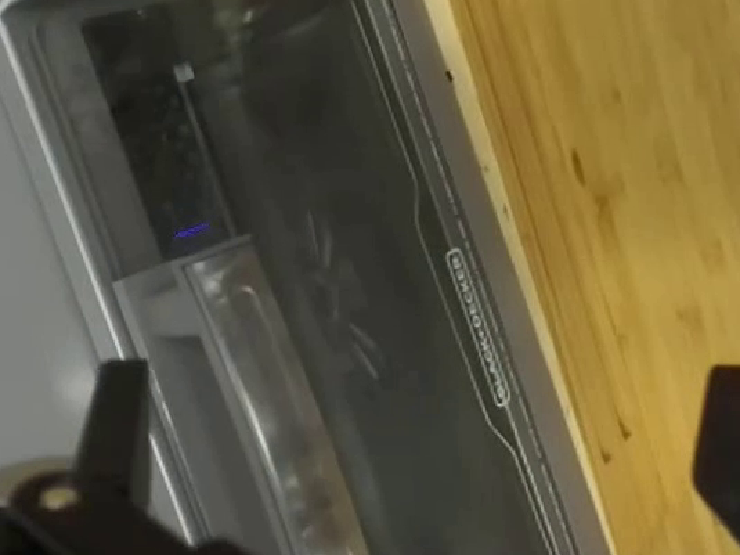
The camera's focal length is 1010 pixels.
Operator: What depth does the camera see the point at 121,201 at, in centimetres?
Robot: 30.2 cm
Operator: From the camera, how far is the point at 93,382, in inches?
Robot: 11.9 in
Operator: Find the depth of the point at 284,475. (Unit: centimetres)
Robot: 25.7 cm
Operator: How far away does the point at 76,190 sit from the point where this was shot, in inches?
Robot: 11.6 in
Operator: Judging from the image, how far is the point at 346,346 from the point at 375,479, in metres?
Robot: 0.070 m
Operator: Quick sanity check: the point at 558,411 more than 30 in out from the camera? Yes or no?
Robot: no
